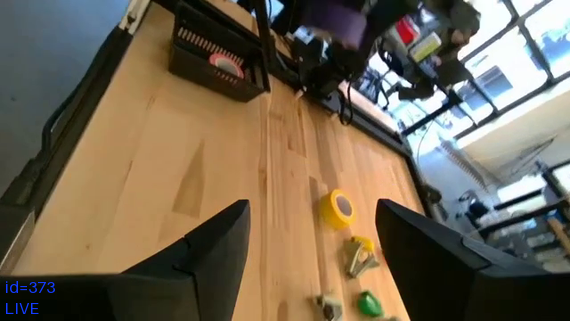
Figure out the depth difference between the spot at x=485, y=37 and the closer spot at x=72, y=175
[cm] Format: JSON {"answer_cm": 354.6}
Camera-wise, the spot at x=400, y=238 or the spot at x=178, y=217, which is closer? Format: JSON {"answer": "spot at x=400, y=238"}
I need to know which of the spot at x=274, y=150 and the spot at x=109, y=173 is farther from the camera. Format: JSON {"answer": "spot at x=274, y=150"}
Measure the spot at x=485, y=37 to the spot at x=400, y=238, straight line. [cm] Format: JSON {"answer_cm": 480.8}
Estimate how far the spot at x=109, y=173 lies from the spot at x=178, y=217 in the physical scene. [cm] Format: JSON {"answer_cm": 8.1}
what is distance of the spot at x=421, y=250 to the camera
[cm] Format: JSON {"answer_cm": 7.6}
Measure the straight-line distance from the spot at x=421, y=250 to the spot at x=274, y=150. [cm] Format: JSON {"answer_cm": 40.9}
